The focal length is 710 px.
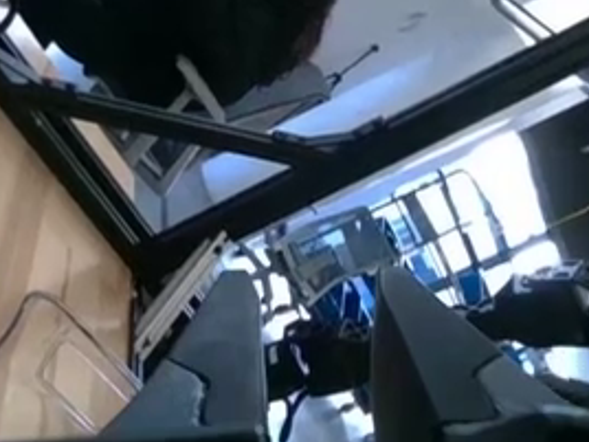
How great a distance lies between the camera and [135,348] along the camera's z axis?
2.158 ft

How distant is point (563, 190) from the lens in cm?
501.7

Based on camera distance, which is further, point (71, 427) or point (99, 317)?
point (99, 317)

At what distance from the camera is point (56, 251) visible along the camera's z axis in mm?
593

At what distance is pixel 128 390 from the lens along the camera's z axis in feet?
1.987

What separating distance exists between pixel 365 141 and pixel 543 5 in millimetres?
4272

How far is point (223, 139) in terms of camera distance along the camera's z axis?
0.669 metres

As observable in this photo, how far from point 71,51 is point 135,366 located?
1795 millimetres

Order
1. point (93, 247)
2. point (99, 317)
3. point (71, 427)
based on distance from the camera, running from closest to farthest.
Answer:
point (71, 427) < point (99, 317) < point (93, 247)

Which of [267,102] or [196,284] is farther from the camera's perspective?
[267,102]

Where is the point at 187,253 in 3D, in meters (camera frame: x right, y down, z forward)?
(-0.111, 0.034, 0.732)

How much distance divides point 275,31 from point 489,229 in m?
3.189

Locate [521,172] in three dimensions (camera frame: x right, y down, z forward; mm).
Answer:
(1533, -334, 4953)

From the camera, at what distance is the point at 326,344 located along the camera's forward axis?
0.846 m

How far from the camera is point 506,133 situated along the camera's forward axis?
15.917ft

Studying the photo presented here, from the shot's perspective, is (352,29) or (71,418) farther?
(352,29)

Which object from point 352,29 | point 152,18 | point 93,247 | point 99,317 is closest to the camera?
point 99,317

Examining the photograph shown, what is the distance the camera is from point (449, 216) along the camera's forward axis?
16.374 ft

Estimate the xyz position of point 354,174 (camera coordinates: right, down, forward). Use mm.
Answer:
(58, -46, 710)

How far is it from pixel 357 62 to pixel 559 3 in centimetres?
128.9

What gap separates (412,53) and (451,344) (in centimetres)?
492.8

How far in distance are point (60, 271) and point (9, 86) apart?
0.168m

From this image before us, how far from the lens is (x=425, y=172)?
16.134ft
